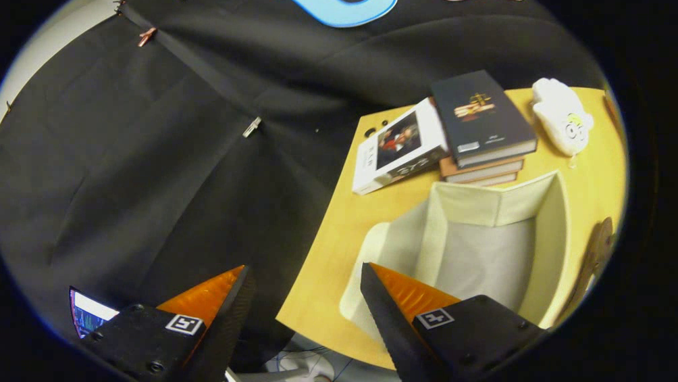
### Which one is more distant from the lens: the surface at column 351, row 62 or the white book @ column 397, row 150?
the surface at column 351, row 62

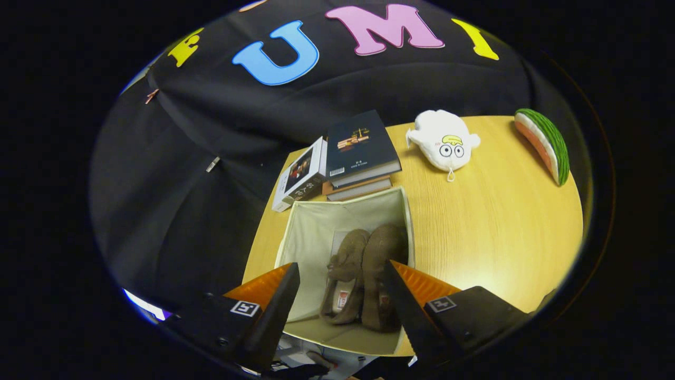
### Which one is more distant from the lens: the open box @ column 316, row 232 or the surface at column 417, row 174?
the surface at column 417, row 174

